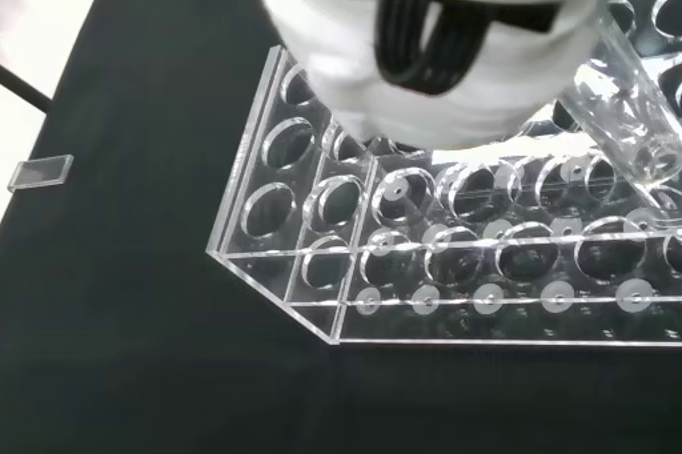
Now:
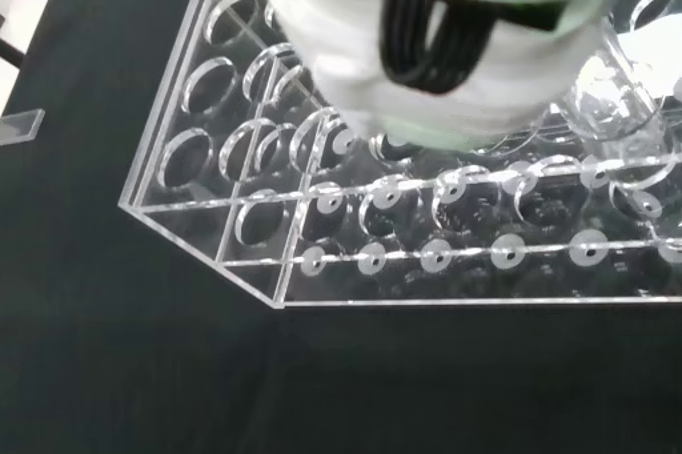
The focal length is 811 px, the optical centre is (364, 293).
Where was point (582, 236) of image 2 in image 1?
[629, 284]
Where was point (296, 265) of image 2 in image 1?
[352, 306]
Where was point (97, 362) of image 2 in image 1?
[152, 392]
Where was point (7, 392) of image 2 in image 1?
[60, 419]
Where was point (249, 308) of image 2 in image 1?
[304, 344]
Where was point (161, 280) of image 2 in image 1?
[214, 315]
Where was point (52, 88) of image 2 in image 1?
[94, 126]
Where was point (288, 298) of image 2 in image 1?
[343, 336]
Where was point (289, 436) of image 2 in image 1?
out of view
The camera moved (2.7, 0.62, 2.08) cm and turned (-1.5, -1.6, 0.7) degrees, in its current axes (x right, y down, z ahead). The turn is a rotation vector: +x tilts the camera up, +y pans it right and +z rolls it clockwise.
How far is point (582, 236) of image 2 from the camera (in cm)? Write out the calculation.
Match in image 1: (629, 284)
Lens distortion: small
Corrected for the turn = (629, 284) rotated by (1.5, 1.6, -0.7) degrees = (654, 259)
Disparity in x = 654 − 582 = 72 px
Pixels from centre = 654 − 364 = 290 px
Depth = (focal length × move right − pixels from centre × move ahead) ÷ disparity = (811 × 2.7 − 290 × 2.08) ÷ 72 = (2189.7 − 603.2) ÷ 72 = 1586.5 ÷ 72 = 22.0 cm
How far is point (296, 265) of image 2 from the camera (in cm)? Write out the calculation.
Match in image 1: (352, 306)
Lens distortion: small
Corrected for the turn = (352, 306) rotated by (1.5, 1.6, -0.7) degrees = (375, 285)
Disparity in x = 375 − 296 = 79 px
Pixels from centre = 375 − 364 = 11 px
Depth = (focal length × move right − pixels from centre × move ahead) ÷ disparity = (811 × 2.7 − 11 × 2.08) ÷ 79 = (2189.7 − 22.88) ÷ 79 = 2166.82 ÷ 79 = 27.4 cm
